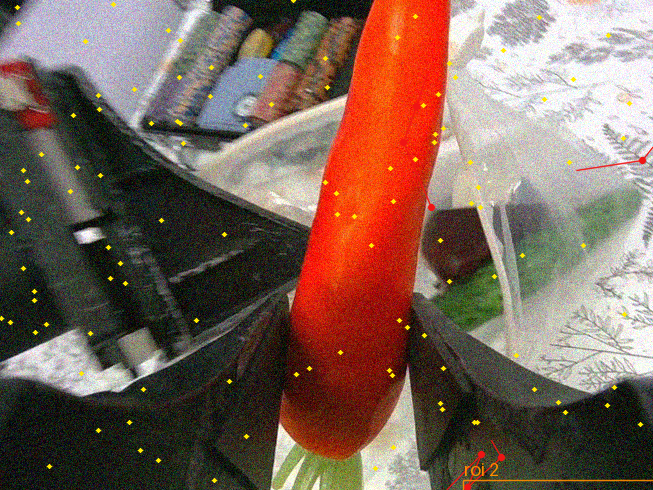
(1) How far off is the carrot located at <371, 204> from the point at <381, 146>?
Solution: 1.4 centimeters
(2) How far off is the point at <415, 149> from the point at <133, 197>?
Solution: 10.1 centimeters
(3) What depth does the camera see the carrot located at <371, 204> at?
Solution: 11.0 centimeters
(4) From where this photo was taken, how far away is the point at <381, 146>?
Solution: 10.7 centimeters
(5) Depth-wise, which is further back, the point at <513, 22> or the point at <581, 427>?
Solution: The point at <513, 22>
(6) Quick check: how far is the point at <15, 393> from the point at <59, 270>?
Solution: 10.4 centimeters
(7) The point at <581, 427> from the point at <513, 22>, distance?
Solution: 45.2 centimeters
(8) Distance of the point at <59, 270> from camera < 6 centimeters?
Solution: No
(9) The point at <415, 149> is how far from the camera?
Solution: 10.8 centimeters
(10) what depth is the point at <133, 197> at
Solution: 15.6 centimeters
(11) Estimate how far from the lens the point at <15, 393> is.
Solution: 3.5 centimeters
